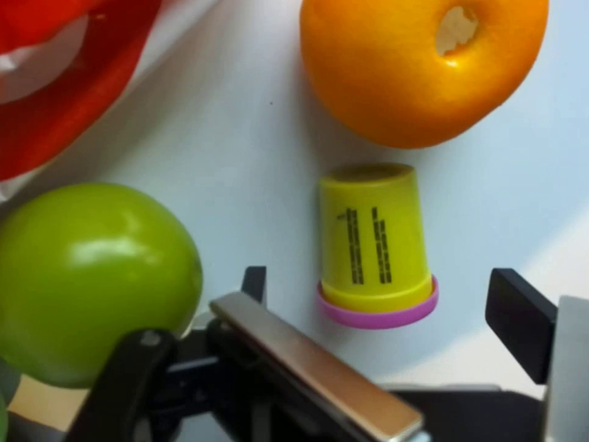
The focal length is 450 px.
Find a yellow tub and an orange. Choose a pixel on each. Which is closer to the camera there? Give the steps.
Yellow tub: pixel (373, 239), depth ≈ 17.1 cm
Orange: pixel (416, 74), depth ≈ 12.4 cm
Depths: 12.4 < 17.1
Closer: orange
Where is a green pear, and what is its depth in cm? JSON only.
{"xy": [91, 277], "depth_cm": 13.2}
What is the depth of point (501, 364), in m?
0.268
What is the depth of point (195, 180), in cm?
18.0
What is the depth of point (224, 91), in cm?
16.9
